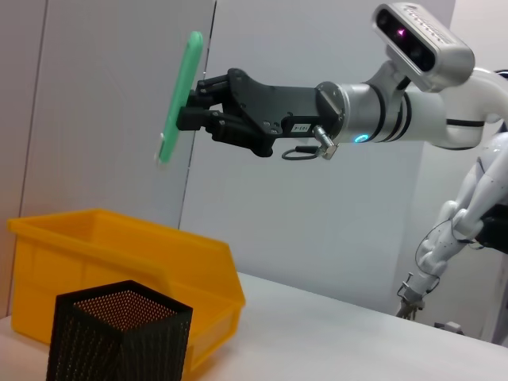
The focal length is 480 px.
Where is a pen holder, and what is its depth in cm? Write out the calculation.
Location: (119, 337)
Opposite edges: (51, 330), (189, 330)
Size in pixels = 189 - 51 = 138 px
True size ≈ 9.7 cm
Depth = focal length · true size / size in pixels = 480 · 9.7 / 138 = 33.7 cm
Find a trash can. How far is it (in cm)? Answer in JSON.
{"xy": [119, 262], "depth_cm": 44.0}
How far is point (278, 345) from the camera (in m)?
0.596
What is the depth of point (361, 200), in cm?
83.6
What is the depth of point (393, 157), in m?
0.819
